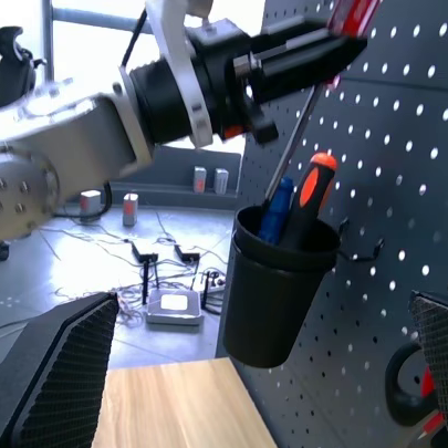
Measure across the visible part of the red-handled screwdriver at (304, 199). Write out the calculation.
True size ≈ 2.1 cm
Edges: (295, 195), (321, 207)
Apparent size = √((321 - 295)² + (207 - 195)²) = 29 px
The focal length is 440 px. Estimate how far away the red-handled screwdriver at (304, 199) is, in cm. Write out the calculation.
Depth = focal length · true size / apparent size = 440 · 2.1 / 29 = 31.9 cm
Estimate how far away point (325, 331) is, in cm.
38.9
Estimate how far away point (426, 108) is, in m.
0.273
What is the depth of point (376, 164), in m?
0.319
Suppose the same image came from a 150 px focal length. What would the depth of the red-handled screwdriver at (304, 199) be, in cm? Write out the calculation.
Depth = focal length · true size / apparent size = 150 · 2.1 / 29 = 10.9 cm
